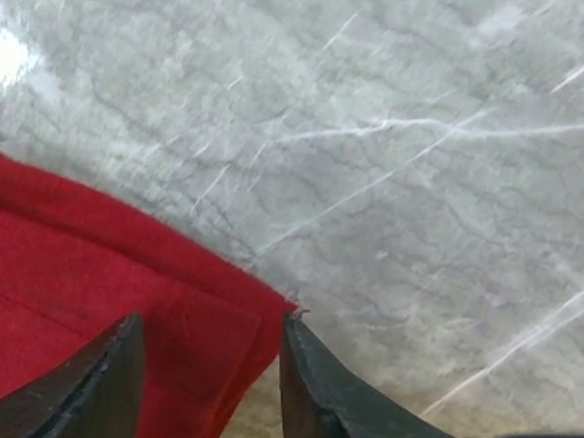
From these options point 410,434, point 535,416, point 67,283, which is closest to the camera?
point 410,434

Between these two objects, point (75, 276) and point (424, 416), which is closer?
point (75, 276)

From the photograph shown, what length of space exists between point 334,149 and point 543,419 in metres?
0.120

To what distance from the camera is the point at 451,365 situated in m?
0.203

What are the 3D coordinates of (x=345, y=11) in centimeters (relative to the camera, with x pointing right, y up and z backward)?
(1.4, 5.6, -17.4)

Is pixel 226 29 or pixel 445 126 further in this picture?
pixel 445 126

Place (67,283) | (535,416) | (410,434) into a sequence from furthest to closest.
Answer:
(535,416)
(67,283)
(410,434)

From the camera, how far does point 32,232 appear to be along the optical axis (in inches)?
5.91

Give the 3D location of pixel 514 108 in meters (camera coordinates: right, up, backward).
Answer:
(0.066, 0.032, -0.194)

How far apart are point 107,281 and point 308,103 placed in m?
0.073

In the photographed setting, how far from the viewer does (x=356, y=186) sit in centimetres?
18.4

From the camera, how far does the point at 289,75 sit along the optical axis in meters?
0.173

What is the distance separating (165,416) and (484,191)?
0.115 m

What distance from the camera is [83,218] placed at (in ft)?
0.507

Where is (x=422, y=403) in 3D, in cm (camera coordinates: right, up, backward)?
(4.2, -5.9, -20.2)

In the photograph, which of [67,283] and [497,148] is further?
[497,148]

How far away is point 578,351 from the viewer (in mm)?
216

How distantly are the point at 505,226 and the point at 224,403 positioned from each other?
0.102m

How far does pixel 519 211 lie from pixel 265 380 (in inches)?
3.69

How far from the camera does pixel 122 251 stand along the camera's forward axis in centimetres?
15.8

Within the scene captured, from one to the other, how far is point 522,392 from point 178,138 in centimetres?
14.1

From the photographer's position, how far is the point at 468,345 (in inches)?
8.00

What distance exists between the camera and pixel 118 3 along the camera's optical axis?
157 millimetres
